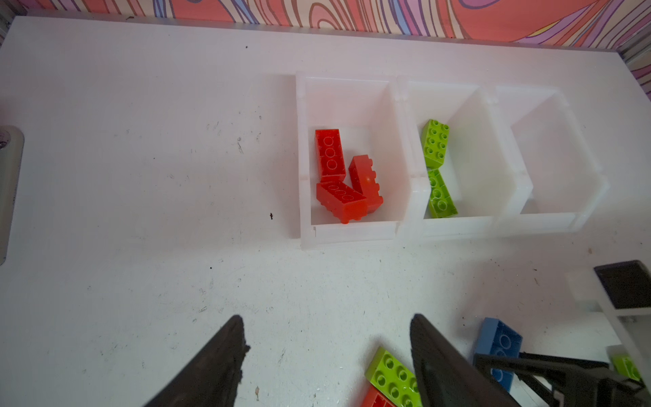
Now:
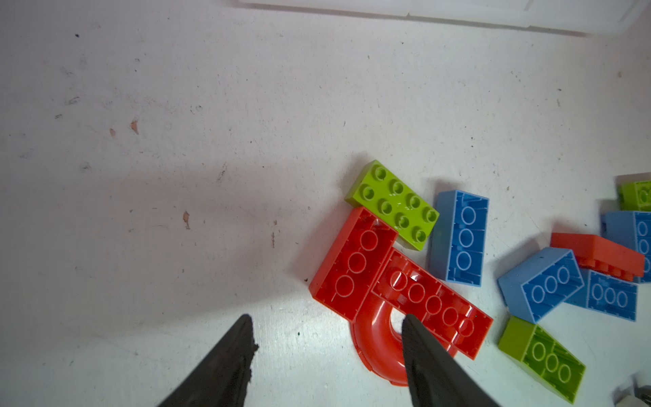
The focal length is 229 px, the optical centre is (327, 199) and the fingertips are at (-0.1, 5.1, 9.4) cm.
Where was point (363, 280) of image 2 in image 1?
out of view
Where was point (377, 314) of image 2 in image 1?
out of view
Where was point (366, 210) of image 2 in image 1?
[381, 393]
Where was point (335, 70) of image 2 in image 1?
[357, 272]
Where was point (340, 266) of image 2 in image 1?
out of view
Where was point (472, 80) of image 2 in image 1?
[459, 270]
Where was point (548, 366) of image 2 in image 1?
out of view
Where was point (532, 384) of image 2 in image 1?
out of view
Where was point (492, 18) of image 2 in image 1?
[466, 228]
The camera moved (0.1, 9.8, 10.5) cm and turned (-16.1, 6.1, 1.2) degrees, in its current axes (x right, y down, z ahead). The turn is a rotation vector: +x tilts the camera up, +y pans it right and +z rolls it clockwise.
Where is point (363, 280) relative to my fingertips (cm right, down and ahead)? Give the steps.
In image 1: out of view, so can't triangulate
Estimated depth ≈ 15.3 cm
Right of the camera ≈ 2.4 cm
Down from the camera ≈ 5.1 cm
Offset = (right, down, depth) - fingertips = (2.4, 5.1, 15.3) - (-0.1, 5.1, 9.4) = (2.5, 0.0, 5.9) cm
If I closed now, would that point be between the fingertips? no
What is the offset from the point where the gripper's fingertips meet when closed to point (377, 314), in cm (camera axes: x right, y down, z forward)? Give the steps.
In image 1: out of view, so can't triangulate
Estimated depth ≈ 15.9 cm
Right of the camera ≈ 3.5 cm
Down from the camera ≈ 7.5 cm
Offset = (right, down, depth) - fingertips = (3.5, 7.5, 15.9) - (-0.1, 5.1, 9.4) = (3.6, 2.4, 6.5) cm
If I closed now, would that point be between the fingertips? no
